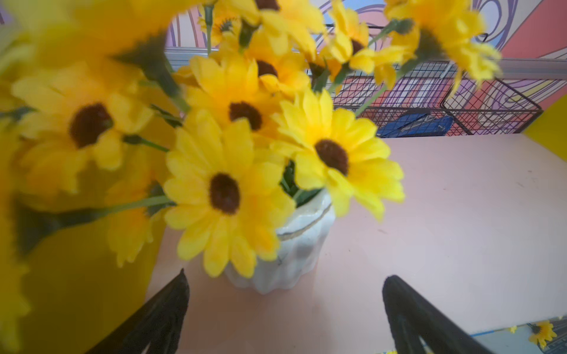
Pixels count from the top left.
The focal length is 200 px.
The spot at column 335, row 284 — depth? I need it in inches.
5.7 in
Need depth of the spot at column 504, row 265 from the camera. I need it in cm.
16.4 cm
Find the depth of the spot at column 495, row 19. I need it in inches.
14.8 in
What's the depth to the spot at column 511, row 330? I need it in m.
0.139 m
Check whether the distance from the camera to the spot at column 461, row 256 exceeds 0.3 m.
No
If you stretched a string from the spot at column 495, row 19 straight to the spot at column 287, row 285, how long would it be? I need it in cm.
57.9 cm
